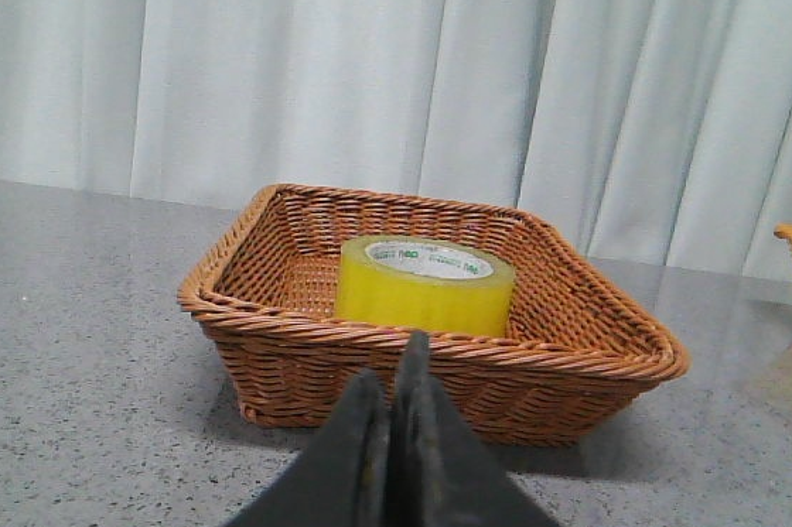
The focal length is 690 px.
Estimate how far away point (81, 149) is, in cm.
76.6
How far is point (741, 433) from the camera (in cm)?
41.2
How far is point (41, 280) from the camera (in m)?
0.497
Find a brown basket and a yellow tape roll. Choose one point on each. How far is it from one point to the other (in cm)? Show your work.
Brown basket: at (570, 355), depth ≈ 30.6 cm
Yellow tape roll: at (409, 281), depth ≈ 38.6 cm
Gap in the image plane ≈ 7.6 cm
Depth gap = 38.6 − 30.6 = 8.0 cm
Distance = √(gap in the image plane² + depth gap²) = √(7.6² + 8.0²) = 11.0 cm
